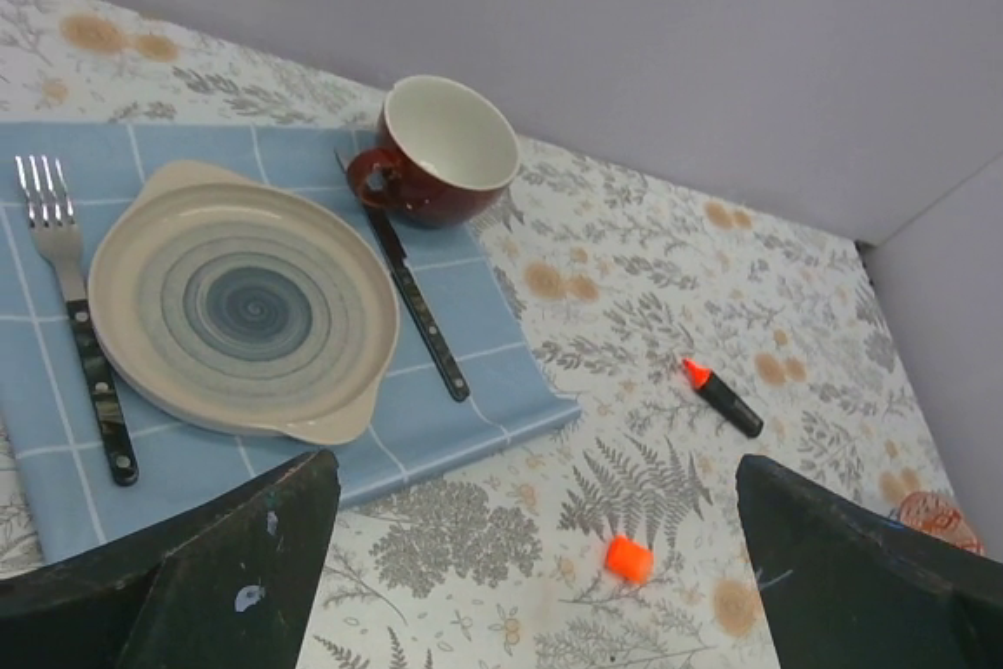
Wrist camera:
Suppose this picture is shown in a mirrored, selfie-style preview. Does the red cup appear on the left or right side of the bright orange cap located at (631, 560)? Answer: right
From the camera's view, the space between the red cup and the bright orange cap located at (631, 560) lies on which side of the red cup, right or left? Answer: right
